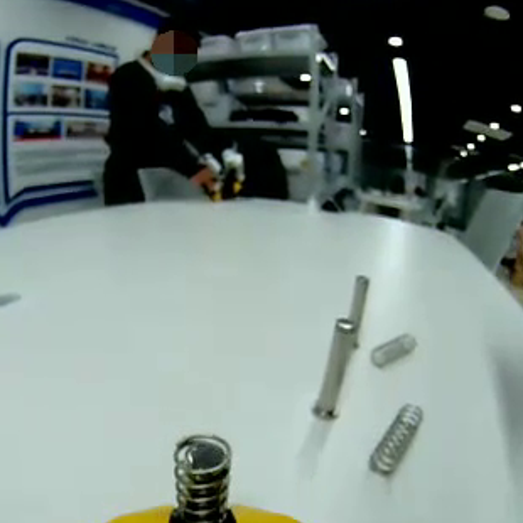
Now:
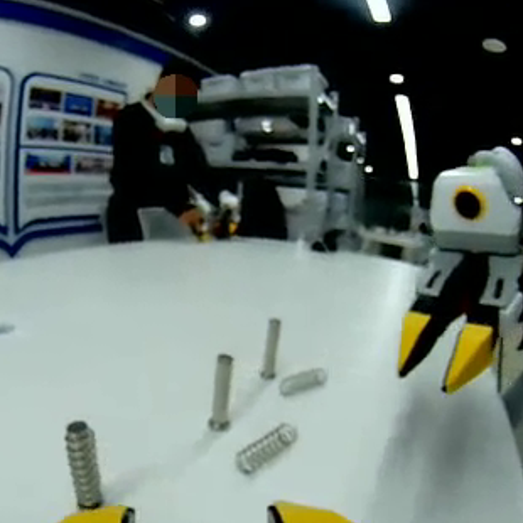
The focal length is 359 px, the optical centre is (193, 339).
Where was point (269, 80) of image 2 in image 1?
[265, 40]
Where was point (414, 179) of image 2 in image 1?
[408, 143]
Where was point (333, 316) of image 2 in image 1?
[379, 275]
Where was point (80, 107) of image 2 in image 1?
[69, 71]
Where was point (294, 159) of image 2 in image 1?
[294, 119]
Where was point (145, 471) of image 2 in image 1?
[257, 490]
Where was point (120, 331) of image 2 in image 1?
[153, 294]
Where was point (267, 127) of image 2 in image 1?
[260, 88]
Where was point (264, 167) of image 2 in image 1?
[264, 127]
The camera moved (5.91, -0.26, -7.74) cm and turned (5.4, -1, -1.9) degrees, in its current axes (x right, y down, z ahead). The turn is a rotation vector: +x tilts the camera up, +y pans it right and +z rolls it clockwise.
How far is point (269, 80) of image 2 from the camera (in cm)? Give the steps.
Same point in image 1: (265, 40)
Lens distortion: too large to triangulate
Estimated depth ≈ 211.8 cm
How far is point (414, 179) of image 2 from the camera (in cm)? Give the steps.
Same point in image 1: (408, 143)
Lens distortion: too large to triangulate
Estimated depth ≈ 441.0 cm
